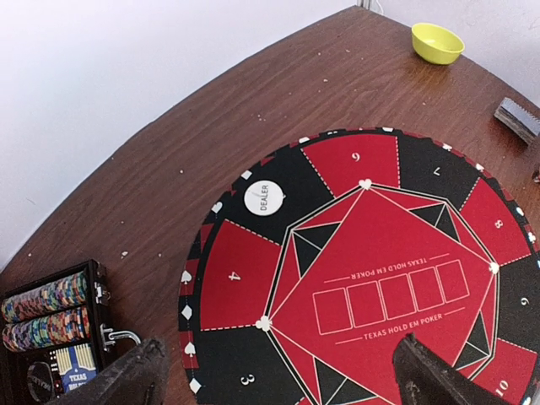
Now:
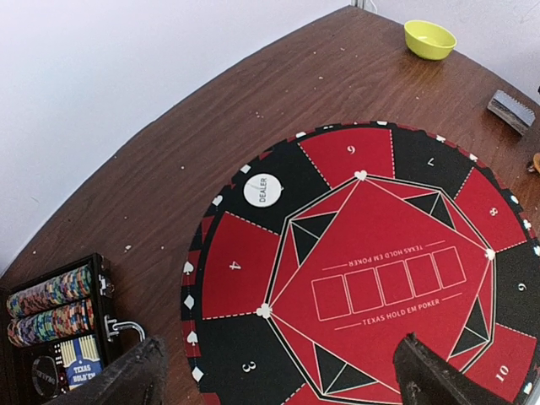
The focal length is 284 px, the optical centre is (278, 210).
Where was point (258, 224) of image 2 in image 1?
[259, 234]
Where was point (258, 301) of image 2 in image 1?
[258, 313]
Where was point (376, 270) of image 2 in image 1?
[379, 283]
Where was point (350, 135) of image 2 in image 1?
[355, 141]
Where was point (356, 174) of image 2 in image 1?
[360, 182]
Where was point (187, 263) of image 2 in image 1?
[185, 272]
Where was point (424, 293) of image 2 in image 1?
[427, 307]
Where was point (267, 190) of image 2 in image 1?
[269, 198]
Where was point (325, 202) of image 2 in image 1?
[328, 212]
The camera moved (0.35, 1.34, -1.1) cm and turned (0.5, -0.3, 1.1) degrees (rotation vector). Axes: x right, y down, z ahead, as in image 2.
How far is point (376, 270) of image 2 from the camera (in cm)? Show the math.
Same point in image 1: (379, 283)
Lens distortion: too large to triangulate
Estimated depth ≈ 30.1 cm
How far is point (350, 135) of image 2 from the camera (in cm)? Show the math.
Same point in image 1: (355, 141)
Lens distortion: small
Without the rotation = (355, 141) rotated by (-0.5, 0.3, -1.1) degrees = (355, 142)
Shift in y = 142 − 135 = 7 px, too small to triangulate
Estimated depth ≈ 39.0 cm
